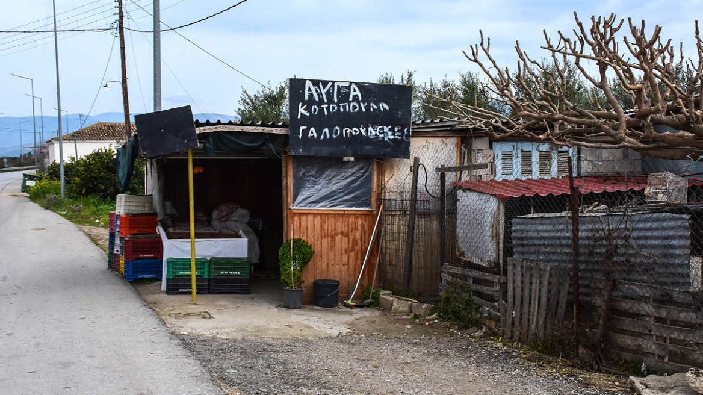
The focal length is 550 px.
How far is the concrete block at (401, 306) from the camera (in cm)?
864.1
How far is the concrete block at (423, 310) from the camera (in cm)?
829.7
